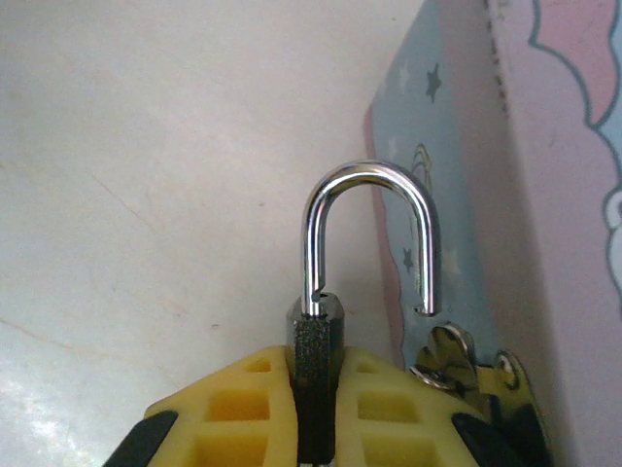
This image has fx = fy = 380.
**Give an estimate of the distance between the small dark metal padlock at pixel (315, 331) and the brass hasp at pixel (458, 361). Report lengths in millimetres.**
29 mm

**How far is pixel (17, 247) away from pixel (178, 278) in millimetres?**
48 mm

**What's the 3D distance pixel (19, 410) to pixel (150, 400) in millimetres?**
35 mm

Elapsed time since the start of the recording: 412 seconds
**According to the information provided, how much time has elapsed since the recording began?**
412 seconds

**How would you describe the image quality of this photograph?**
Somewhat soft and grainy

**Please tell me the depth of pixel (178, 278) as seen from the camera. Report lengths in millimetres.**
115 mm

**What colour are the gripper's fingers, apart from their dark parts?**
The gripper's fingers are yellow.

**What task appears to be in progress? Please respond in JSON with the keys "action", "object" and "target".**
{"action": "fitting or removing", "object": "open padlock", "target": "metal latch on a box"}

